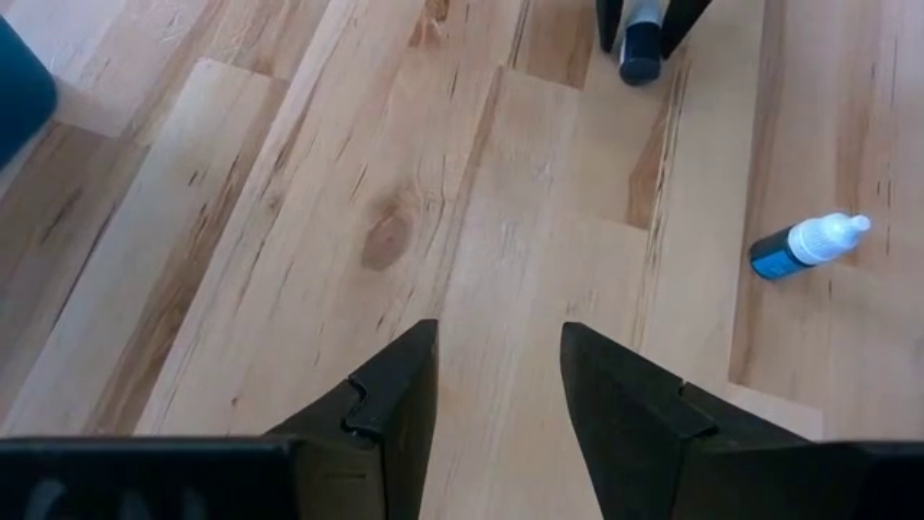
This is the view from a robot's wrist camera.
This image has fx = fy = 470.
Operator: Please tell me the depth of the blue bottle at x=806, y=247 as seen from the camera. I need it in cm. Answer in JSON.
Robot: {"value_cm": 18.4}
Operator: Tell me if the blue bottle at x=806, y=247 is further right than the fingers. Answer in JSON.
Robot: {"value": true}
